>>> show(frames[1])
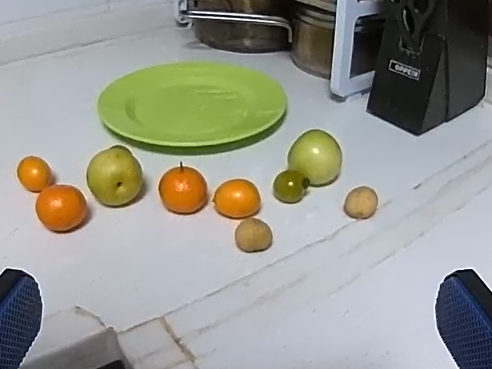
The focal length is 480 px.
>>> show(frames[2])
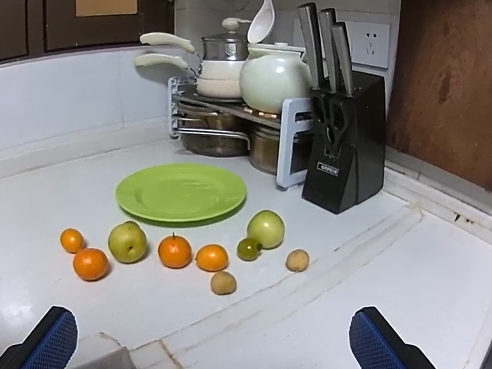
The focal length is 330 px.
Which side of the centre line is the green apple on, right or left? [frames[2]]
Left.
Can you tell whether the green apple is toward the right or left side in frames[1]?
Left.
